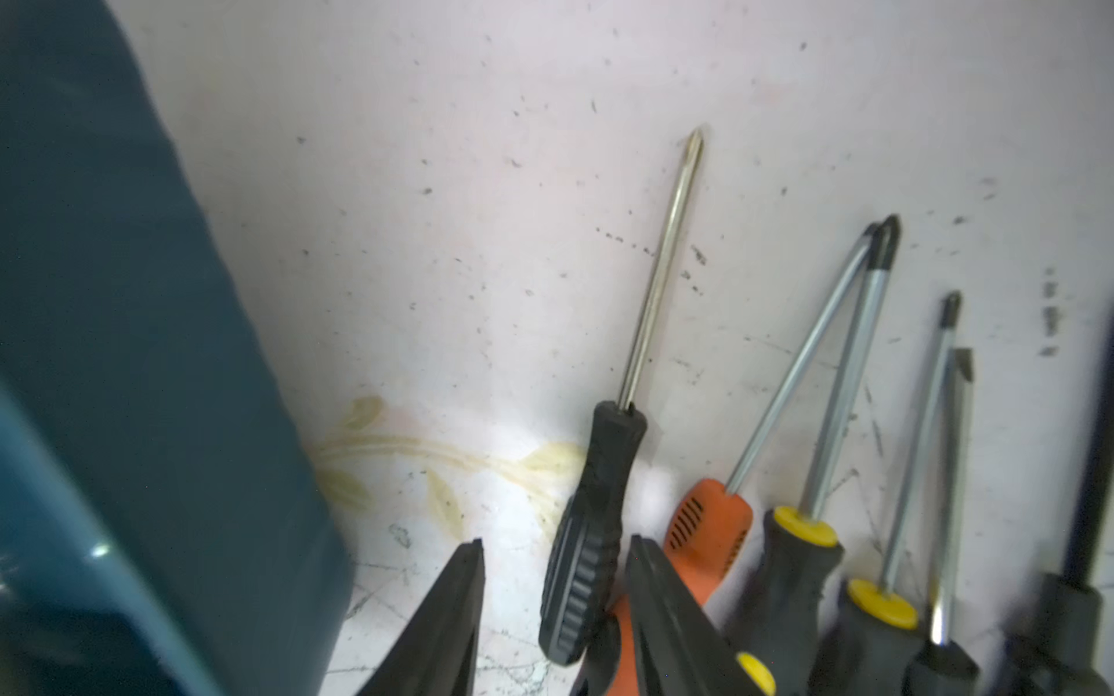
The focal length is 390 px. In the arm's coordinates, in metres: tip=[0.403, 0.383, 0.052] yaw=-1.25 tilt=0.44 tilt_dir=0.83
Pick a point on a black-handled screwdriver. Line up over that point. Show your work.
Black-handled screwdriver: at (593, 525)
Spot straight below the gripper: (567, 524)
Offset right in the picture ≈ 0.008 m
Offset up in the picture ≈ 0.003 m
Picture right, in the arm's axes = (cos(yaw), sin(yaw)) = (cos(-1.25), sin(-1.25)) = (0.315, -0.949)
Picture up, in the arm's axes = (-sin(yaw), cos(yaw)) = (0.949, 0.315)
Move = offset right · picture right + offset up · picture up = 0.008 · (0.315, -0.949) + 0.003 · (0.949, 0.315) = (0.005, -0.007) m
Goal = tip + move = (0.403, 0.383) + (0.005, -0.007) = (0.408, 0.376) m
Distance to move = √(0.005² + (-0.007)²) = 0.009 m
Already lined up (within 0.02 m)? 0.009 < 0.02, so yes
